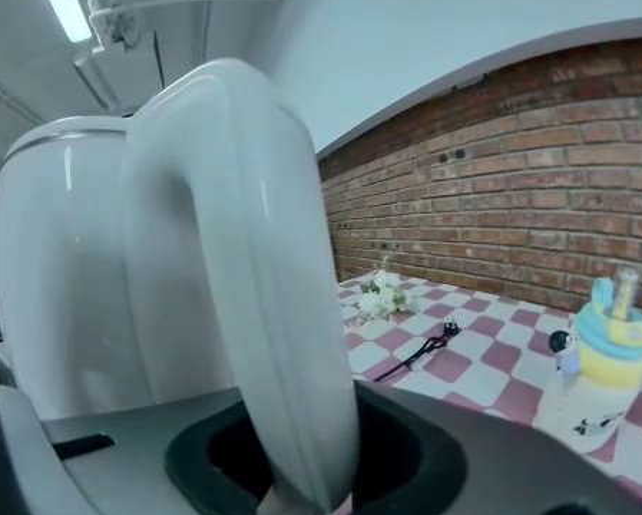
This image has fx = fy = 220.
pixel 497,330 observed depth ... 0.38 m.
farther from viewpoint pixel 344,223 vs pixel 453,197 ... Pixel 344,223.
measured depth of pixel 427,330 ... 0.45 m.
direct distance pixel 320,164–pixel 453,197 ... 1.00 m.
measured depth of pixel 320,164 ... 1.47 m.
